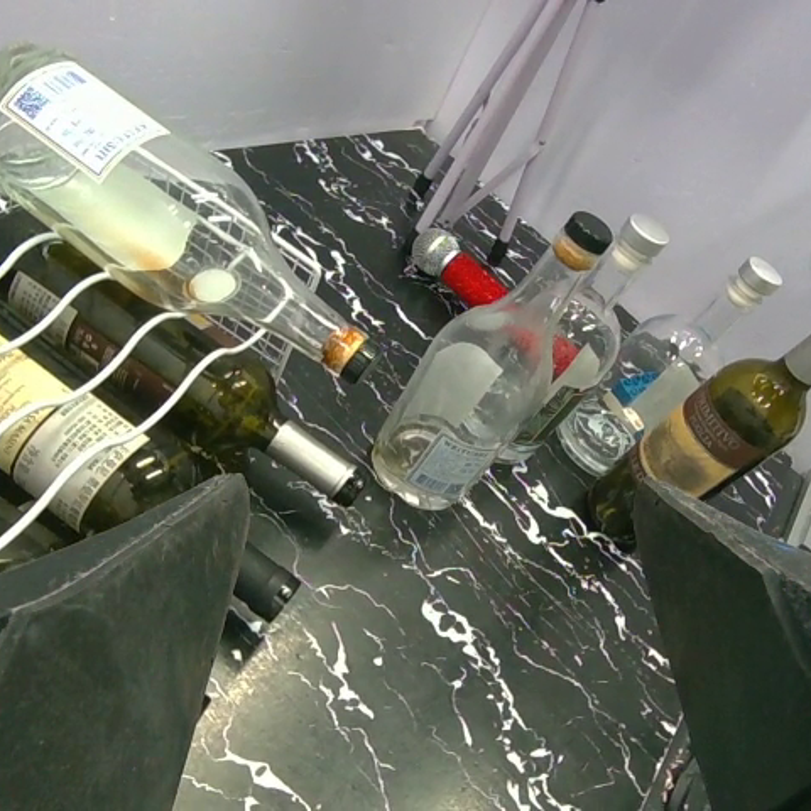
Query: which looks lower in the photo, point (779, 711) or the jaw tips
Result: point (779, 711)
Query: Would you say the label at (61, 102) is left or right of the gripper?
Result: left
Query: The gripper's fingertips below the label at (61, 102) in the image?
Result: yes
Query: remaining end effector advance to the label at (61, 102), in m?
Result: ~0.255 m
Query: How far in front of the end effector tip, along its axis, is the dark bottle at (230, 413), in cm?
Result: ~18.3 cm
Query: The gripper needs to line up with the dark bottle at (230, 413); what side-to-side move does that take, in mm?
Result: left: 136 mm
